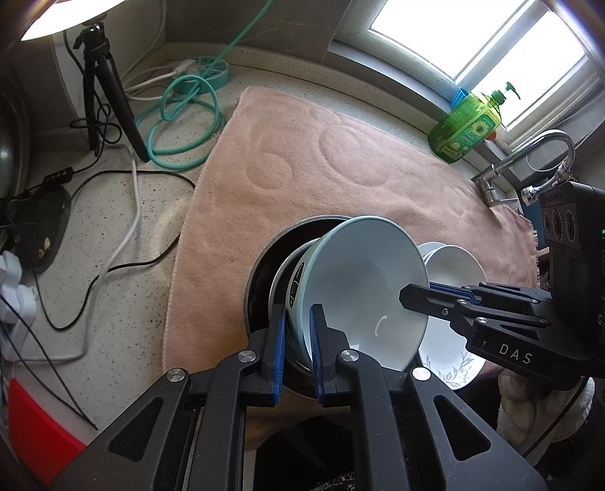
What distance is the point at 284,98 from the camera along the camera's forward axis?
1.031 ft

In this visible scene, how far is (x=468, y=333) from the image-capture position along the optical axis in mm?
96

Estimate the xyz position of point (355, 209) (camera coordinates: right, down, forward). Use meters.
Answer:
(0.071, -0.052, 0.279)

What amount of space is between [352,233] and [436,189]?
1.055 feet

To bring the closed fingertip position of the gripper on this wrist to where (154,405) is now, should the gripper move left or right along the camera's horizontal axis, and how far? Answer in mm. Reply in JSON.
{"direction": "left", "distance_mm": 46}

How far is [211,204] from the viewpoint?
229mm

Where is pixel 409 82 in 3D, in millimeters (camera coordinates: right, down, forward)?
(269, -408, 405)

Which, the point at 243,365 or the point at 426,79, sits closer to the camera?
the point at 243,365

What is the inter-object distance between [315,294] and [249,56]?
49.2 centimetres

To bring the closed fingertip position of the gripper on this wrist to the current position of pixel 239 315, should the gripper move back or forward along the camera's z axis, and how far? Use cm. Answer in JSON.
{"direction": "forward", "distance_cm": 7.8}

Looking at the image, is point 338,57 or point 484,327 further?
point 338,57

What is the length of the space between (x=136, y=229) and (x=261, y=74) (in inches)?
15.35

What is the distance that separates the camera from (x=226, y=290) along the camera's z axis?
21.0 cm

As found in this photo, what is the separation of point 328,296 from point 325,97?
1.410ft

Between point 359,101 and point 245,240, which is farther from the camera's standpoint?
point 359,101

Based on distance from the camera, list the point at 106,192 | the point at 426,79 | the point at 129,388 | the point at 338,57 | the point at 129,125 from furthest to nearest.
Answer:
the point at 426,79 → the point at 338,57 → the point at 106,192 → the point at 129,125 → the point at 129,388

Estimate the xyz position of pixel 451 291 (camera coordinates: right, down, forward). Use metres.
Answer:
(0.113, 0.030, 0.143)

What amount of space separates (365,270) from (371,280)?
1.0 cm

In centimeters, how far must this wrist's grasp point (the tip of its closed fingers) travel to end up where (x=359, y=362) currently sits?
6.1

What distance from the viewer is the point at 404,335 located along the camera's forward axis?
5.68 inches

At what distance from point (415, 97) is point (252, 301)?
1.829 feet

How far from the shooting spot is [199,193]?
223 mm

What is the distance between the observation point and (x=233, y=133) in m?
0.255

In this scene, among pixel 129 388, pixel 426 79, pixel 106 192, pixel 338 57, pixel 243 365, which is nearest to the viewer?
pixel 243 365

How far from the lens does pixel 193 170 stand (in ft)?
0.887

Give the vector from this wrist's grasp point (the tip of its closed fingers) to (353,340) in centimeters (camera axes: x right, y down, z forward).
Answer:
(4.0, 3.1, 2.6)

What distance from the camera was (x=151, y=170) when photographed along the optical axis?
25.2cm
